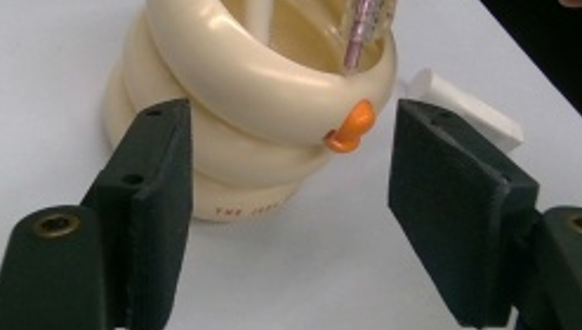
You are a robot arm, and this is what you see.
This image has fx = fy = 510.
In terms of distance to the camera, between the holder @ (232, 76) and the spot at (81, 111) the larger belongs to the spot at (81, 111).
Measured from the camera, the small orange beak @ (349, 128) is 176 mm away.
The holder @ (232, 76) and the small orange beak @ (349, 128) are 45 mm apart.
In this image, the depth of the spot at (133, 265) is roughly 75 mm.
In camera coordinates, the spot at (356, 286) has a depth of 257 mm.
